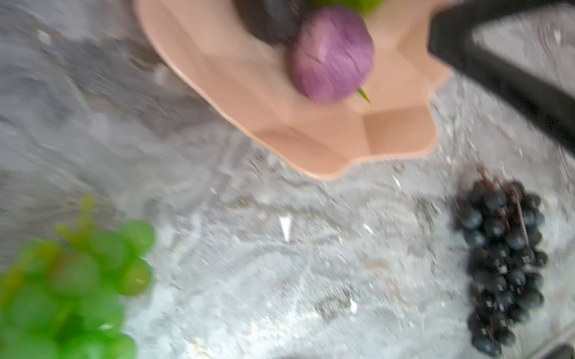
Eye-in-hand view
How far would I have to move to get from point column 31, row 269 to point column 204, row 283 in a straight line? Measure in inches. 4.0 inches
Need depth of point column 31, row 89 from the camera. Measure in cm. 17.6 centimetres
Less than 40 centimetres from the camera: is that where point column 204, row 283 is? Yes
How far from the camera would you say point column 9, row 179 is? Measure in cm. 16.6 centimetres
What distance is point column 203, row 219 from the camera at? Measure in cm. 21.1 centimetres
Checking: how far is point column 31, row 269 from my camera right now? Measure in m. 0.121 metres
